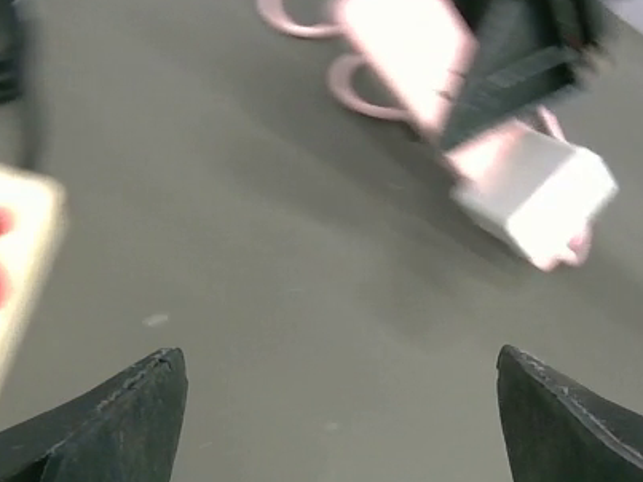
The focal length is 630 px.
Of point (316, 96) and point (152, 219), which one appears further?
point (316, 96)

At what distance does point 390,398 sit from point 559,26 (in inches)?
8.11

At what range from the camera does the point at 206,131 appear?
1.293ft

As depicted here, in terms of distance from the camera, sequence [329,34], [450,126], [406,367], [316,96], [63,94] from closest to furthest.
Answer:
[450,126]
[406,367]
[63,94]
[316,96]
[329,34]

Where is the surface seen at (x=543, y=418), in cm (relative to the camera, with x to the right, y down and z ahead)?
(4.1, 3.3, 11.2)

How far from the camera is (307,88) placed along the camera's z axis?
17.17 inches

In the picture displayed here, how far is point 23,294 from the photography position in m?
0.30

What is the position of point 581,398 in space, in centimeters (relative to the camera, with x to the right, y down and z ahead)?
(4.5, 2.7, 10.6)

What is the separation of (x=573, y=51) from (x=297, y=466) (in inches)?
9.68

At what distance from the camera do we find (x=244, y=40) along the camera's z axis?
443 mm

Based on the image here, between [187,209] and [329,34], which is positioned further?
[329,34]

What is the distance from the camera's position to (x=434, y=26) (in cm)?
30.5

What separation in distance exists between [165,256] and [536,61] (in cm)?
21.7

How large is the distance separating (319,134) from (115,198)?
139 millimetres

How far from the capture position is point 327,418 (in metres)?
0.32

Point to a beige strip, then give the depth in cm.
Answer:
(0,259), 28.6 cm

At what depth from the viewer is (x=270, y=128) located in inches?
16.10

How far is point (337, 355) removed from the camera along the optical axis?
0.34 metres
